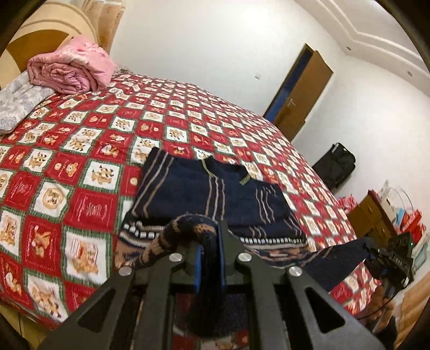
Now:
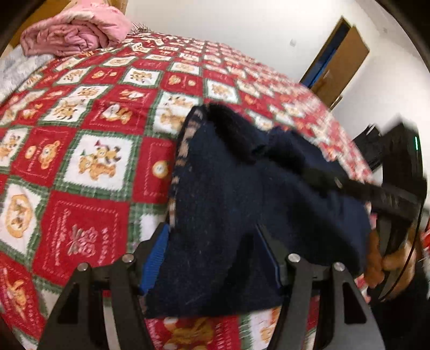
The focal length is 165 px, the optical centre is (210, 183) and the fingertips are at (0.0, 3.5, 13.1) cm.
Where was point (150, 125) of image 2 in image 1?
[128, 158]
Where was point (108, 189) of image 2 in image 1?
[107, 188]
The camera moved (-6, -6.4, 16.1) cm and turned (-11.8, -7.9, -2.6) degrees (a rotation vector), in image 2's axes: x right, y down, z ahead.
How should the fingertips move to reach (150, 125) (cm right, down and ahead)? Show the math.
In image 1: (128, 158)
Lens distortion: too large to triangulate
Estimated depth ≈ 20.8 cm
Right of the camera ≈ -8.3 cm
Down from the camera ≈ -8.1 cm
From the fingertips = (right, down, depth) - fingertips = (-8.3, -8.1, 20.8) - (0.0, 3.5, 13.1) = (-8.3, -11.6, 7.7) cm
Would the fingertips close on that exact spot? no
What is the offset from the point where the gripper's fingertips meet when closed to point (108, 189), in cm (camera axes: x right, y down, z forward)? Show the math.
In image 1: (107, 188)
Lens distortion: noticeable, but triangulation still works here
With the camera's turn undone = (107, 188) rotated by (11.8, 7.9, 2.6) degrees = (136, 151)
Disparity in y = 151 - 189 = -38 px
Pixels from centre = 151 - 183 = -32 px
Depth = (focal length · move down - pixels from centre · move ahead) / disparity = (165 · (-6.4) - (-32) · 16.1) / (-38) = (-1056 - (-515.2)) / (-38) = -540.8 / (-38) = 14.2 cm
Right of the camera ≈ -10.2 cm
Down from the camera ≈ 0.5 cm
From the fingertips = (right, down, depth) - fingertips = (-10.2, 0.5, 14.2) - (0.0, 3.5, 13.1) = (-10.2, -3.0, 1.1) cm
Would the fingertips close on that exact spot? no
